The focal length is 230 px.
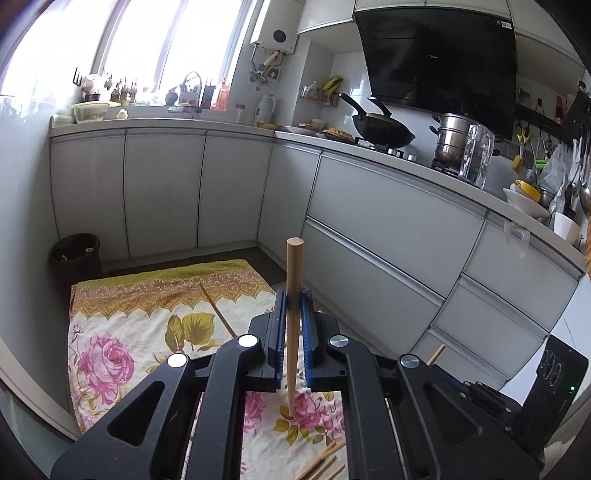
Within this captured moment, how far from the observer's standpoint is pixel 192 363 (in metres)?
0.067

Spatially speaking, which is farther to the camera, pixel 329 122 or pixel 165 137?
pixel 329 122

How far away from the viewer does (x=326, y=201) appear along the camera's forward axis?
0.988 meters

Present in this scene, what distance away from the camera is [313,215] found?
106.0 cm

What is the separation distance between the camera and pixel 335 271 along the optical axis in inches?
39.32

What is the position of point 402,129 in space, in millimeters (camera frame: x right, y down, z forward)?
(503, -528, 891)

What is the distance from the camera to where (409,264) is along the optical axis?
0.727 metres

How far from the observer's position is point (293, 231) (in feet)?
3.900

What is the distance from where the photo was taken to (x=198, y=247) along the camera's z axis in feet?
4.015

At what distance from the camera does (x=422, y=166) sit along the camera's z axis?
24.57 inches

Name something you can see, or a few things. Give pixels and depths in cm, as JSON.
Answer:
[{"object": "floral cloth", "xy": [122, 332], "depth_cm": 38.0}, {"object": "wooden chopstick", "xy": [294, 281], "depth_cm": 11.8}]

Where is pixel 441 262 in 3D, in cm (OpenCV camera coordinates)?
(47.6, 6.9, 63.5)

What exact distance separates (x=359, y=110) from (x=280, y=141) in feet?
1.579

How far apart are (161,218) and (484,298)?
1.385 meters

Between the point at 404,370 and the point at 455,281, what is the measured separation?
0.729 metres

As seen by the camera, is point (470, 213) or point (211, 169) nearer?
point (470, 213)

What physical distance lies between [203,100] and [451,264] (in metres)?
1.692
